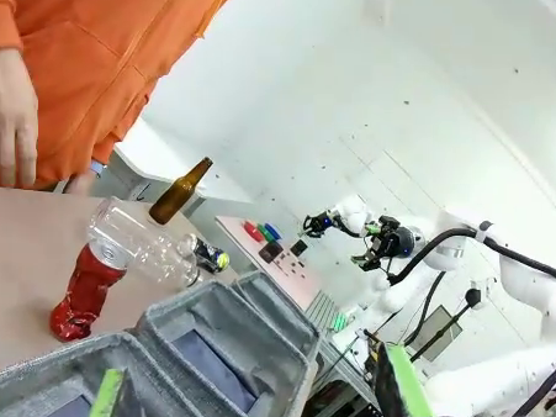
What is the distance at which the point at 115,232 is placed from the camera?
2.355 feet

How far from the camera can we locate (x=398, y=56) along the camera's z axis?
3.265 metres

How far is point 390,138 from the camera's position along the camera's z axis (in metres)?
3.294

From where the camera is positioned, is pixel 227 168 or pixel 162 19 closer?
pixel 162 19

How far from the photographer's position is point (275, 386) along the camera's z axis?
0.704 m

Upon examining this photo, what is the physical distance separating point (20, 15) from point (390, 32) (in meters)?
3.226

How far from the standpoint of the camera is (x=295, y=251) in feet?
9.454

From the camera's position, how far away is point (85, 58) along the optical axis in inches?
23.38

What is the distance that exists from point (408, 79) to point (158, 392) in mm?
3280

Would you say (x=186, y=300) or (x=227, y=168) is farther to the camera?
(x=227, y=168)

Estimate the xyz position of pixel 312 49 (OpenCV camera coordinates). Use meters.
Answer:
(0.287, -1.250, 3.381)

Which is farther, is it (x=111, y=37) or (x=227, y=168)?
(x=227, y=168)

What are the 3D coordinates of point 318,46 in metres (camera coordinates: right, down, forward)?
(0.339, -1.291, 3.405)

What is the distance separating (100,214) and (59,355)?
0.409m

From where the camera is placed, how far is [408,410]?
10.4 cm

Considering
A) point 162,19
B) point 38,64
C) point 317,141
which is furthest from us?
point 317,141

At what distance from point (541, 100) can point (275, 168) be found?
201.4 centimetres

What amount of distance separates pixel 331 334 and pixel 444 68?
7.260 ft

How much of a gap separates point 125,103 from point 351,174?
9.037 ft

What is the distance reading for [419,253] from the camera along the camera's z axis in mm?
1071

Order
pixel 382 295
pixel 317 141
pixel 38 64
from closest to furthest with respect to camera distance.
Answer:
pixel 38 64
pixel 382 295
pixel 317 141

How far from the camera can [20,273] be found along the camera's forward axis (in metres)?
0.484

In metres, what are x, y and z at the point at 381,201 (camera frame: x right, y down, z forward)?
(0.779, -0.058, 3.306)
